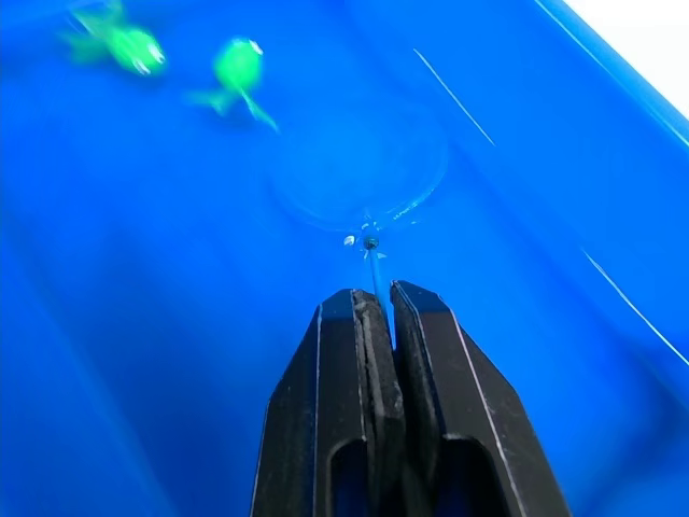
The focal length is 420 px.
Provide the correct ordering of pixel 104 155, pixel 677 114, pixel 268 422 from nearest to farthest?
pixel 268 422
pixel 677 114
pixel 104 155

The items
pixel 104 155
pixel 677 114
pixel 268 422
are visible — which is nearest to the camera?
pixel 268 422

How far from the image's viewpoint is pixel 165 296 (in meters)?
0.141

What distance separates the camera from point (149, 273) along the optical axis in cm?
14.3

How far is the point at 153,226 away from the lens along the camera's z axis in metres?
0.150

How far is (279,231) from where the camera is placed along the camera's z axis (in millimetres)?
151

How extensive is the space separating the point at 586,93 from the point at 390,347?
0.106 metres

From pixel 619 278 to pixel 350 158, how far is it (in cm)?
10.3

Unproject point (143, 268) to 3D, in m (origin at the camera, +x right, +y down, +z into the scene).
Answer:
(-0.069, 0.004, 0.144)

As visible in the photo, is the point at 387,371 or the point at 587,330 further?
the point at 587,330

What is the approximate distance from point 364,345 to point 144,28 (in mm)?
172

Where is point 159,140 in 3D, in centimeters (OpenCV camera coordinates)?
(-7.1, -4.5, 16.2)

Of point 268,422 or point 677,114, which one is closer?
point 268,422

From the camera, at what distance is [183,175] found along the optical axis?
0.518 feet

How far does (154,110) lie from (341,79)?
0.076m

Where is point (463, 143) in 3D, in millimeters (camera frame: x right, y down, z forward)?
(47, -44, 167)

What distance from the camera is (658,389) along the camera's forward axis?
0.452 feet

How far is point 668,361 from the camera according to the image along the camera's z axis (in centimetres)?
13.7

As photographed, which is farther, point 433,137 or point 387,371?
point 433,137

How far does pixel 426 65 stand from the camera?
177 millimetres

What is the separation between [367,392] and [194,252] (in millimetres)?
104

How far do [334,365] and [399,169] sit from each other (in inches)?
4.29

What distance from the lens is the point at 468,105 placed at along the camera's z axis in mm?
168
